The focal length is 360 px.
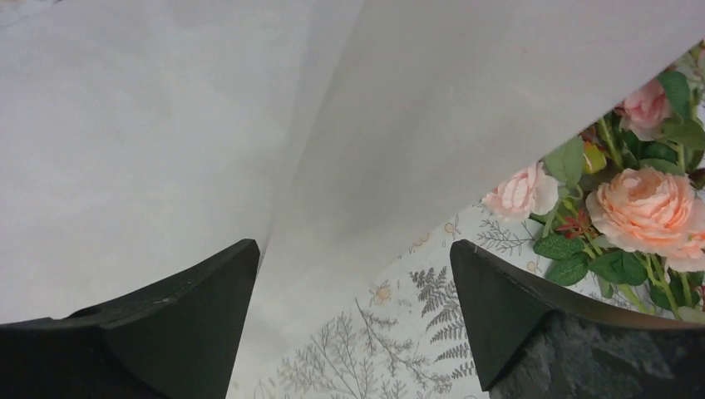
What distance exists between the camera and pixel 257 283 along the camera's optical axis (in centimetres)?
28.9

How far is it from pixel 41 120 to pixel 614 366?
350 mm

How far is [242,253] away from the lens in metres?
0.129

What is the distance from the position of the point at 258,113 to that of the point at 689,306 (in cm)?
40.5

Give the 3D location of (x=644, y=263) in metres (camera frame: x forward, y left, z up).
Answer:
(0.308, -0.251, -0.052)

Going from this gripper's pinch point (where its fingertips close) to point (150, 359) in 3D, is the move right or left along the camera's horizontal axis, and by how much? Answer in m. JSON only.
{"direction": "left", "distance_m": 0.041}

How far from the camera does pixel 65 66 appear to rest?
0.859 ft

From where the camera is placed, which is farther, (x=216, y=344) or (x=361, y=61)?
(x=361, y=61)

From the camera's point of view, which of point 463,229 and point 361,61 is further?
point 463,229

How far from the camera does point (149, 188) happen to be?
0.898ft

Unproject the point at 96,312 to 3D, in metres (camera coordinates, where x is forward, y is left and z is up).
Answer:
(0.075, 0.055, -0.023)

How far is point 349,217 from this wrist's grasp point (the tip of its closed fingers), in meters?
0.148

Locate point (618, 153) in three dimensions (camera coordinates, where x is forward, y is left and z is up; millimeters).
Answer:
(311, -229, 44)

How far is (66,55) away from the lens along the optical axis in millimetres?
262

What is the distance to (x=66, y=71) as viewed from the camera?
0.262 m

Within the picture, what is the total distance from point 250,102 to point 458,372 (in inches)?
11.53

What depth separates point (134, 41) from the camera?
0.269 meters

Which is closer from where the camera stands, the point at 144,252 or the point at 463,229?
the point at 144,252

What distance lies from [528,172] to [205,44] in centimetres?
27.0

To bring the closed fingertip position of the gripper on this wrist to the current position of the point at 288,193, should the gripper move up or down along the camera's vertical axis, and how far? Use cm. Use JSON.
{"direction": "up", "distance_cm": 2.7}

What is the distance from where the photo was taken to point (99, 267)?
0.270 metres

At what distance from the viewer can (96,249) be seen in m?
0.269

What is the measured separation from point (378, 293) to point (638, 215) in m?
0.206

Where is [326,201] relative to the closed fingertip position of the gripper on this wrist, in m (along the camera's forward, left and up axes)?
(0.146, 0.023, 0.020)

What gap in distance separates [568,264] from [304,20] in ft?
1.028
